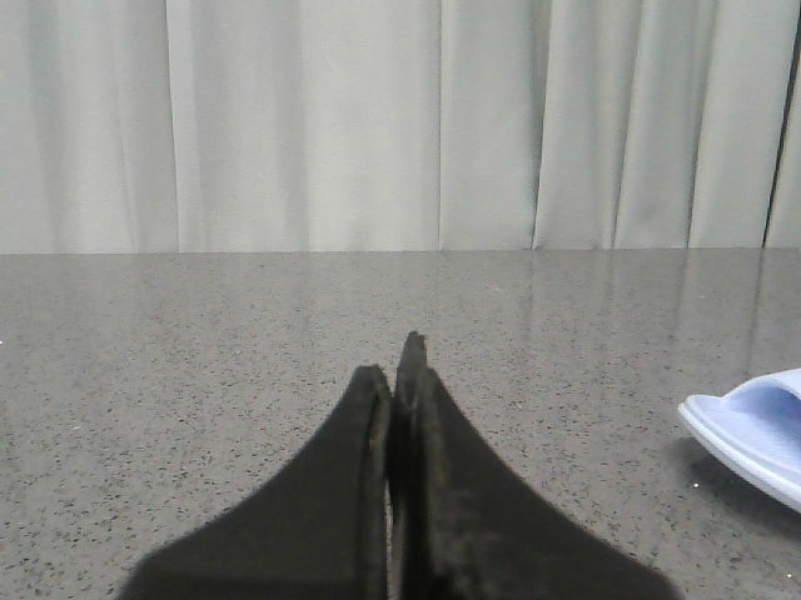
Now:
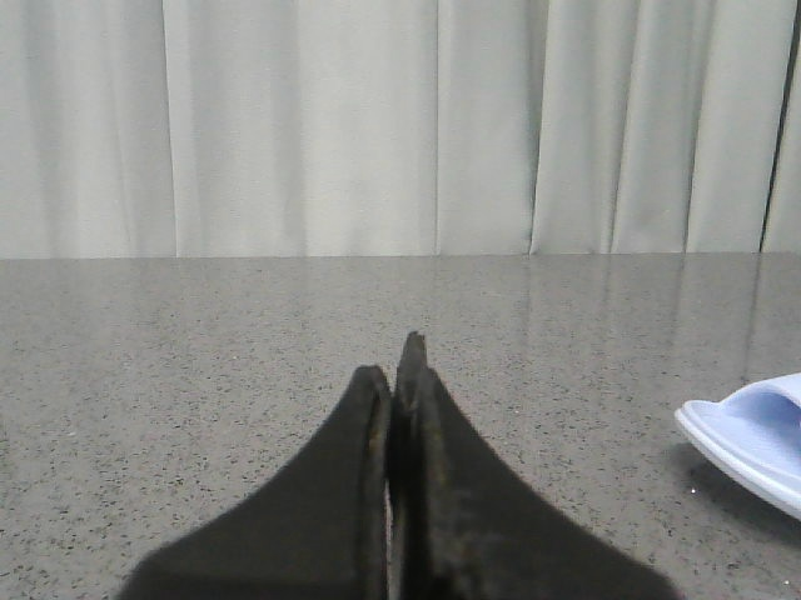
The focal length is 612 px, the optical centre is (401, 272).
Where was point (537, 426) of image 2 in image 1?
[540, 421]
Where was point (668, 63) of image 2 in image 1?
[672, 57]
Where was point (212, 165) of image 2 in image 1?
[214, 160]
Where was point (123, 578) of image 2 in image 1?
[128, 570]
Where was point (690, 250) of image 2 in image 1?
[692, 246]
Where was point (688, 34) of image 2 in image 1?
[692, 28]
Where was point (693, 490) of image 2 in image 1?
[696, 484]
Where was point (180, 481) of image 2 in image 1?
[185, 475]
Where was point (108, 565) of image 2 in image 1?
[113, 558]
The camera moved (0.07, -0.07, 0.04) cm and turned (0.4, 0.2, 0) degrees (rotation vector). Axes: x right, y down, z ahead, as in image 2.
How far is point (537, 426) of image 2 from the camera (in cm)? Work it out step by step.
In image 1: (540, 421)
Lens distortion: small
Without the rotation = (540, 421) rotated by (-0.4, -0.2, 0) degrees = (538, 425)
Disparity in x = 538 − 537 = 1 px, too small to triangulate
Depth ≈ 35.1 cm
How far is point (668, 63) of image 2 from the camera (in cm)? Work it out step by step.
In image 1: (672, 57)
Lens distortion: small
Without the rotation = (672, 57) rotated by (-0.4, -0.2, 0) degrees = (669, 62)
Disparity in x = 669 − 668 = 1 px, too small to triangulate
Depth ≈ 71.5 cm
